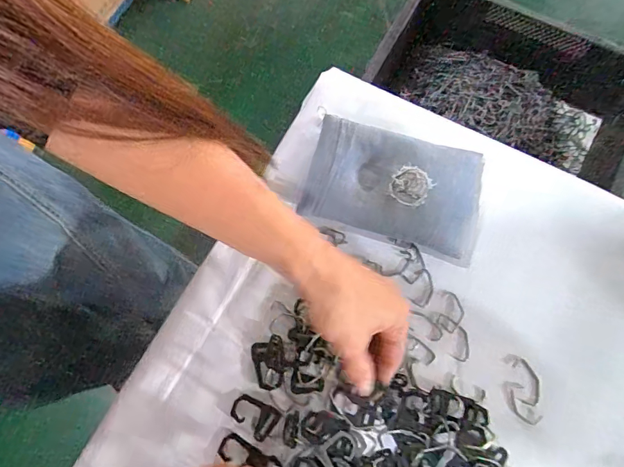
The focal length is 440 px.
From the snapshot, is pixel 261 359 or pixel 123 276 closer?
pixel 261 359

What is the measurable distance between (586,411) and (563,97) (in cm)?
47.2

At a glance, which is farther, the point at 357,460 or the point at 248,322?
the point at 248,322

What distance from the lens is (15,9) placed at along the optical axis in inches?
8.05

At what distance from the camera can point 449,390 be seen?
1.297 ft

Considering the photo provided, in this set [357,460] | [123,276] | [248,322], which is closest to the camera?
[357,460]

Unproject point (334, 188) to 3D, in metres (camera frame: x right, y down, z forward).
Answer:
(0.022, -0.044, 0.430)

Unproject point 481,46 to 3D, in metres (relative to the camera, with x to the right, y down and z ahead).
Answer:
(0.255, -0.282, 0.659)

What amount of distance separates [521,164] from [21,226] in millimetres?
501

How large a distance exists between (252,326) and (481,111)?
416 millimetres

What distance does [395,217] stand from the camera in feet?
1.377

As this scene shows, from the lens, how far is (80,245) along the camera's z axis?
1.649ft

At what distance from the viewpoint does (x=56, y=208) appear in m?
0.460

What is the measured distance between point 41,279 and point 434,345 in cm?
42.2

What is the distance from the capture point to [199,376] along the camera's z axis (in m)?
0.404

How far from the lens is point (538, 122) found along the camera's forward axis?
1.884 feet

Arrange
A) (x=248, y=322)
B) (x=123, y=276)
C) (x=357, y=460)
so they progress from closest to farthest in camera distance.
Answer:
(x=357, y=460) → (x=248, y=322) → (x=123, y=276)

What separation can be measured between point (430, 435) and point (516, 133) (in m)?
0.411

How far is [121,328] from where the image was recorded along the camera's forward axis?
59.9 cm

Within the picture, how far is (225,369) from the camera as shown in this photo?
0.406 meters

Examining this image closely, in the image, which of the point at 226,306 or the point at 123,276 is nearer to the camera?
the point at 226,306

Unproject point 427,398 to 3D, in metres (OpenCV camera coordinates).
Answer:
(0.104, 0.148, 0.393)

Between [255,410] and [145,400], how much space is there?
0.327 ft
